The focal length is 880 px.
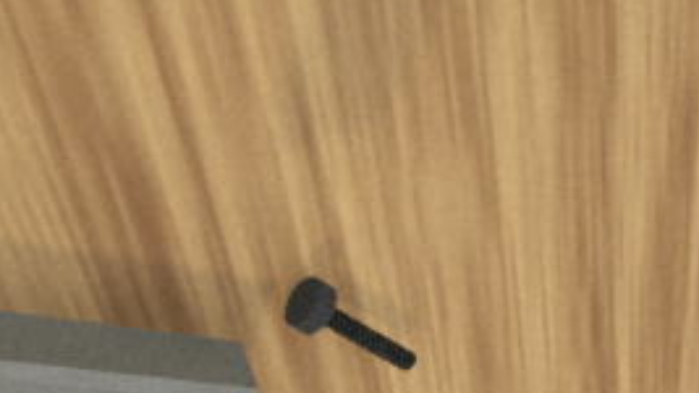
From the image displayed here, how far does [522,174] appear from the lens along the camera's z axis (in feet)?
0.526

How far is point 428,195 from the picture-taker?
6.15 inches

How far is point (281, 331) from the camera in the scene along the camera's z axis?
0.522 feet

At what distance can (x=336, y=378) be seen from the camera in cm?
16.8

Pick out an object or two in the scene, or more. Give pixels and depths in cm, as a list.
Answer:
- bolt [318, 313]: 14.8 cm
